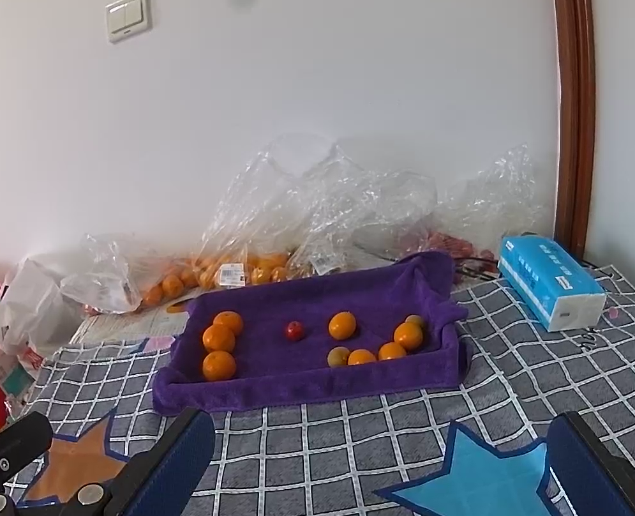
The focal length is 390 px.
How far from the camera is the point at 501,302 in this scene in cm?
48.0

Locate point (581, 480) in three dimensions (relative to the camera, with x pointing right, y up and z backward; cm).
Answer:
(6.2, -5.3, -6.8)

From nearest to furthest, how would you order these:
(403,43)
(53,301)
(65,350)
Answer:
(65,350), (403,43), (53,301)

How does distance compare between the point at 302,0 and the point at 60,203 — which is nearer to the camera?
the point at 302,0

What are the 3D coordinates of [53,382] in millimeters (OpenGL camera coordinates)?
(-410, -170, -477)

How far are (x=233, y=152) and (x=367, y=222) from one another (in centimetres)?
28.1

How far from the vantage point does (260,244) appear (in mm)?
652

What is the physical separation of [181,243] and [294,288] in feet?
0.980

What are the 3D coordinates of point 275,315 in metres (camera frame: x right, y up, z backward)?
(-0.061, -0.081, -0.557)

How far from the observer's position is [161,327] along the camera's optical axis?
0.585 meters

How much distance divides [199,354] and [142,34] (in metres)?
0.565

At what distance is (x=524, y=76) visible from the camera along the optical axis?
0.602m

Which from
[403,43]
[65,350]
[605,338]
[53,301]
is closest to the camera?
[605,338]

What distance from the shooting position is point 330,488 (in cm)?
29.3

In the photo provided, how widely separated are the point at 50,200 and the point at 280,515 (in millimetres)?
771

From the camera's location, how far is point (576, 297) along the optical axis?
15.34 inches

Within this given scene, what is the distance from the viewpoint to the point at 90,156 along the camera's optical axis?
2.197 feet

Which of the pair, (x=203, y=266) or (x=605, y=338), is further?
(x=203, y=266)

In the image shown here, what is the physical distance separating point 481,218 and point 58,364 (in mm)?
747

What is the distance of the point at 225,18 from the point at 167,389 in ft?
1.904

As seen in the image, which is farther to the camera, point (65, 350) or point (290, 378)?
point (65, 350)

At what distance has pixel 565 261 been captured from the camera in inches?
17.73

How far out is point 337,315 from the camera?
0.484m
